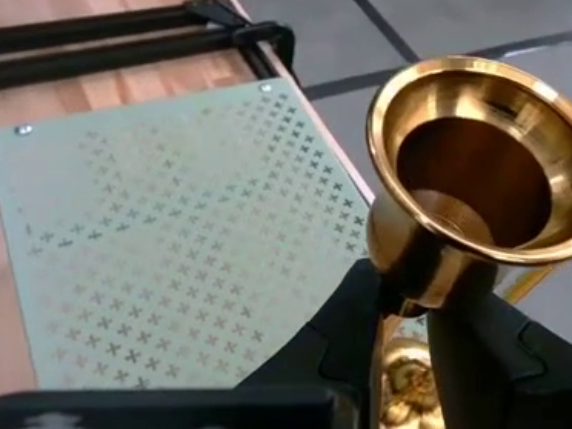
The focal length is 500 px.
Prompt: Between the spot at pixel (x=474, y=85) and the spot at pixel (x=432, y=13), which is at greater depth?
Response: spot at pixel (x=432, y=13)

Prompt: Between the spot at pixel (x=163, y=148) and the spot at pixel (x=402, y=400), which is at greater depth?
Response: spot at pixel (x=163, y=148)

Prompt: Between the spot at pixel (x=455, y=286) and the spot at pixel (x=277, y=57), which is at greater depth?
Response: spot at pixel (x=277, y=57)

